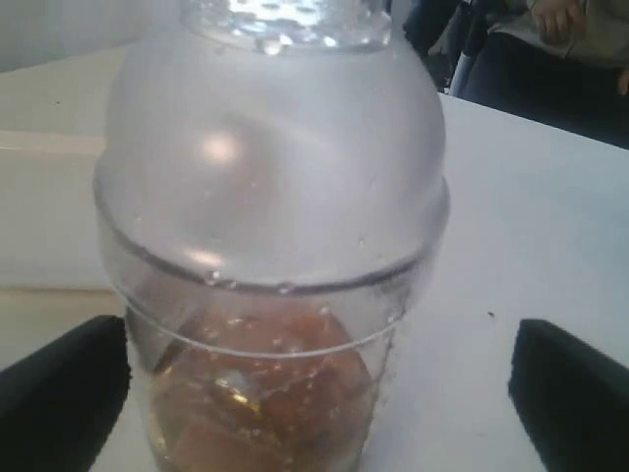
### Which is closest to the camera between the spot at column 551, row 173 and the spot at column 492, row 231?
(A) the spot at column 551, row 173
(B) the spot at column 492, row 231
(B) the spot at column 492, row 231

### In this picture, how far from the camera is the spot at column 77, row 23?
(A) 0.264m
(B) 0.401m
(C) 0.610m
(C) 0.610m

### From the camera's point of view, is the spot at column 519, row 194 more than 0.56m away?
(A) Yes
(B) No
(B) No

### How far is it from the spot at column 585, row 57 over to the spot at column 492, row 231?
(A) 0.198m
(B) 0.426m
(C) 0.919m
(C) 0.919m

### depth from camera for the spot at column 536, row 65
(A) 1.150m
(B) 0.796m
(A) 1.150m

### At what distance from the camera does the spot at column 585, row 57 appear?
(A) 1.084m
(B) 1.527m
(A) 1.084m

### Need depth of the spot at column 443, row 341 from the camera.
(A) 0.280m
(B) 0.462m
(A) 0.280m

